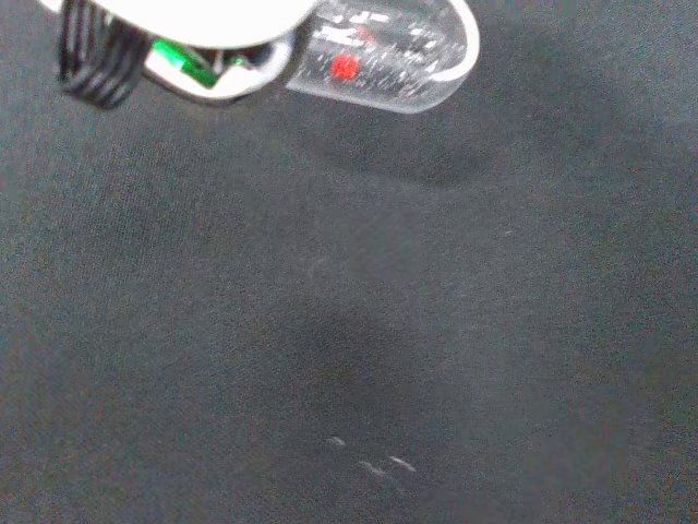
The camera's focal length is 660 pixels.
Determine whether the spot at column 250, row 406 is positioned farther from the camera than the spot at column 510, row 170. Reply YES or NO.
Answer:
NO
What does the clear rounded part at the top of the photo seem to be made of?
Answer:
It seems to be made of transparent plastic.
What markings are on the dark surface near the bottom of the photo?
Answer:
There are a few short, pale streaks.
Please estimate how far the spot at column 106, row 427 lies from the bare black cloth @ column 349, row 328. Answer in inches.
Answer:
2.3 in
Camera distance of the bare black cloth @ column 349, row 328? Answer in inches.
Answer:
The camera is 6.3 in from the bare black cloth @ column 349, row 328.
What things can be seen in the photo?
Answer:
A dark cloth-like surface, and at the top a white device with black wires, a green part and a clear rounded piece.
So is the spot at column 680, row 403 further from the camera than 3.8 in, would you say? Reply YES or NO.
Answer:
YES
